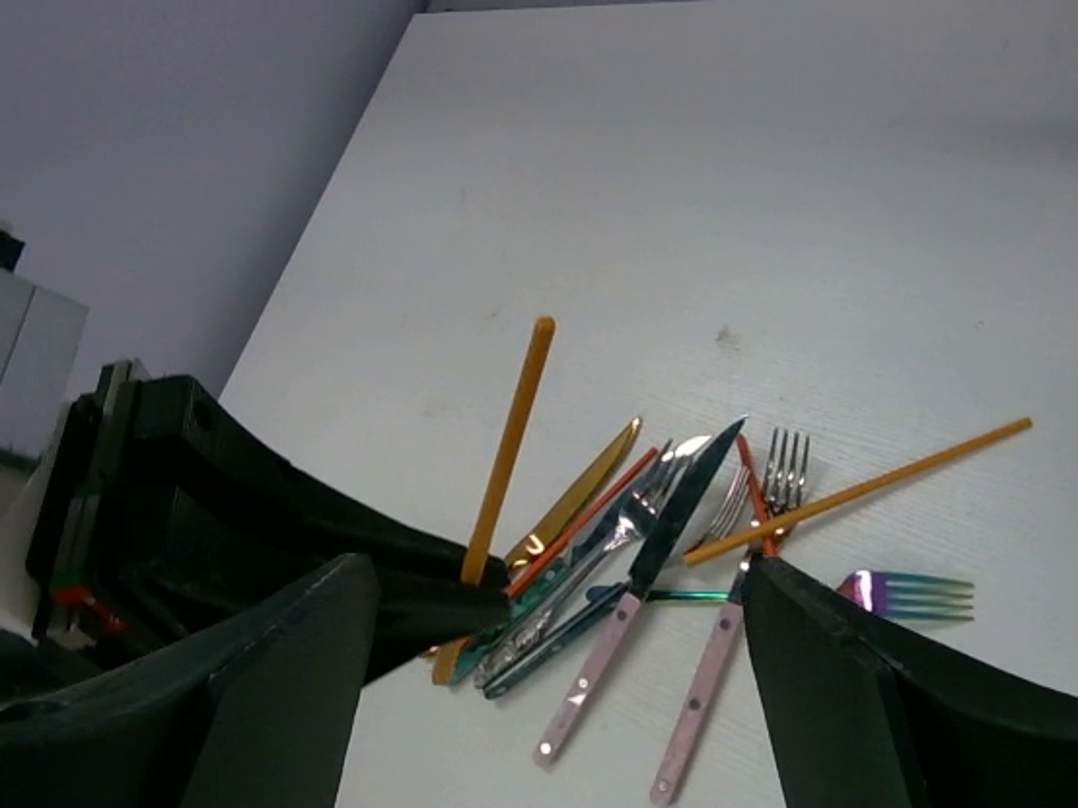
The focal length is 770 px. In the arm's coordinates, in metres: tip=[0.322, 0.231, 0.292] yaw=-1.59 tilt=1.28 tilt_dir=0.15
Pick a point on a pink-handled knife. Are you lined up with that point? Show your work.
Pink-handled knife: at (602, 643)
Where the gripper would land if it went straight down: (850, 694)
Gap right in the image: about -0.133 m
Gap up in the image: about 0.033 m
Image right, in the arm's axes = (cos(yaw), sin(yaw)) = (cos(-1.59), sin(-1.59)) = (-0.019, -1.000)
Image up, in the arm's axes = (-sin(yaw), cos(yaw)) = (1.000, -0.019)
Move = gap right * image right + gap up * image up = -0.133 * (-0.019, -1.000) + 0.033 * (1.000, -0.019) = (0.036, 0.132) m
Target = tip + move = (0.322, 0.231) + (0.036, 0.132) = (0.358, 0.363) m
Distance to move = sqrt(0.036^2 + 0.132^2) = 0.137 m
Lined up (within 0.02 m)? 0.137 >= 0.02, so no
